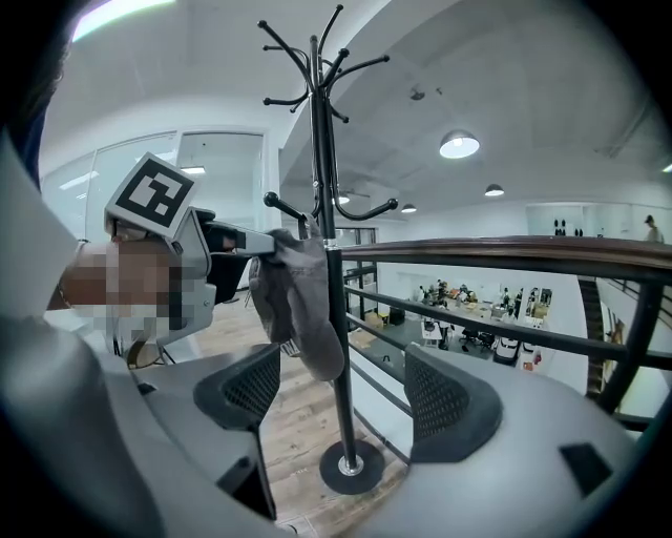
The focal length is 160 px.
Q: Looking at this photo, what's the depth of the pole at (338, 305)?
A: The camera is 316 mm from the pole at (338, 305).
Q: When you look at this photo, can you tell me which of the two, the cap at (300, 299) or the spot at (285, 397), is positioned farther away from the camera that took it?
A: The more distant is the spot at (285, 397).
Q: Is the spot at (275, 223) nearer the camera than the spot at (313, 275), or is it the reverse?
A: The spot at (313, 275) is closer to the camera.
